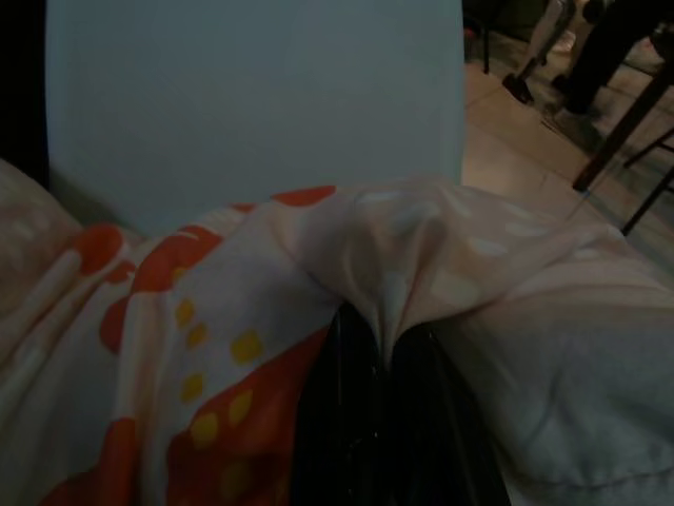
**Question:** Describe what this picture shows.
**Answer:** A dark gripper pinches a fold of pale fabric with orange and yellow patterns in front of a plain pale surface, with people's legs and a tiled floor in the dim background.

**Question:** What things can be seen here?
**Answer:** Patterned fabric, black gripper fingers, pale flat surface, tiled floor, people's legs and feet, dark furniture legs

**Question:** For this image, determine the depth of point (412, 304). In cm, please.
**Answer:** It's roughly 9.0 centimeters from the lens.

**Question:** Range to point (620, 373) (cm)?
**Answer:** Somewhere near 8.0 centimeters.

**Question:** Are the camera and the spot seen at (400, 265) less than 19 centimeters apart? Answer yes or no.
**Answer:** Yes.

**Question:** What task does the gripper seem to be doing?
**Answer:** Gripping or lifting patterned fabric

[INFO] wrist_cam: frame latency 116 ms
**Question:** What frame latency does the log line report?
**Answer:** The log reports a frame latency of 116 ms.

